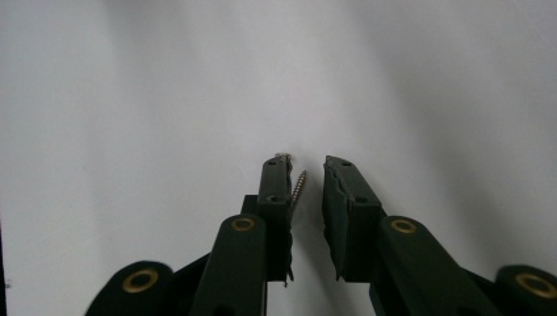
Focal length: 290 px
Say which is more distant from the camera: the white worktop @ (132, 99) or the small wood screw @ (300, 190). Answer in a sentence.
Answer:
The white worktop lies farther out.
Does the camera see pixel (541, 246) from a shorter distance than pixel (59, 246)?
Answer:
yep
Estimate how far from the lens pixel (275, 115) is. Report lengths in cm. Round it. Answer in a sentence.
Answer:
Its depth is about 13 cm.
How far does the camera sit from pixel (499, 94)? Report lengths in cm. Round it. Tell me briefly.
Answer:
12 cm, roughly.
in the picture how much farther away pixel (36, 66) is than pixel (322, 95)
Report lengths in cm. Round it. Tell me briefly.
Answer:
Looks like 3 cm.
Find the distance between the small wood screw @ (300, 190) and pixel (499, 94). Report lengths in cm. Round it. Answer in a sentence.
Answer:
My estimate is 9 cm.
